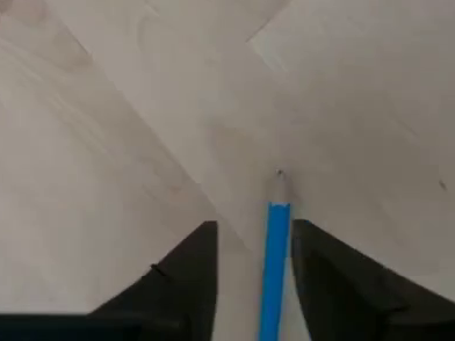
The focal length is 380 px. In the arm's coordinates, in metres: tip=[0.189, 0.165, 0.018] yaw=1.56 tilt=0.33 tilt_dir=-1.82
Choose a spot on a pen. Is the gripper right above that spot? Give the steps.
Pen: at (276, 263)
Going straight down, the gripper lands at: (269, 206)
Error right in the picture: about 0.004 m
Error up in the picture: about -0.019 m
Picture right, in the arm's axes = (cos(yaw), sin(yaw)) = (cos(1.56), sin(1.56)) = (0.011, 1.000)
Picture up, in the arm's axes = (-sin(yaw), cos(yaw)) = (-1.000, 0.011)
Move = error right * picture right + error up * picture up = 0.004 * (0.011, 1.000) + (-0.019) * (-1.000, 0.011) = (0.019, 0.004) m
New position = tip + move = (0.189, 0.165) + (0.019, 0.004) = (0.208, 0.169) m
Distance to move = sqrt(0.019^2 + 0.004^2) = 0.019 m
Lined up (within 0.02 m)? 0.019 < 0.02, so yes
